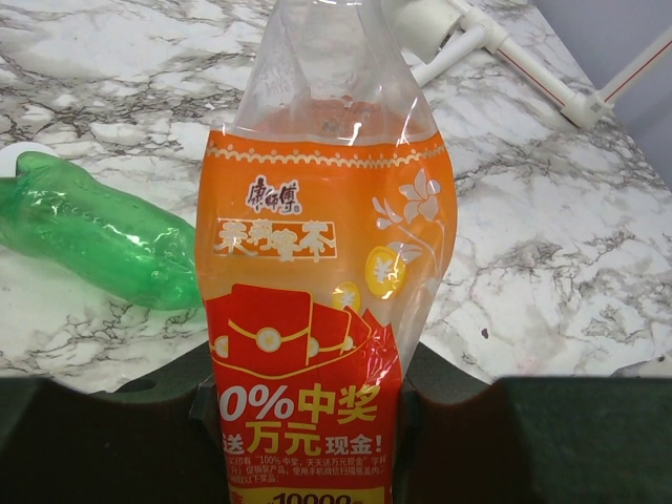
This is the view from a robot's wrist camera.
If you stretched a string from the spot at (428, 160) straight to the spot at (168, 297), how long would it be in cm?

20.2

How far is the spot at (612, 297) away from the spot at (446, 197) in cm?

45.7

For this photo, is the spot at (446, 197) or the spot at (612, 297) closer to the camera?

spot at (446, 197)

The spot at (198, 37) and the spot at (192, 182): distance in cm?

18.1

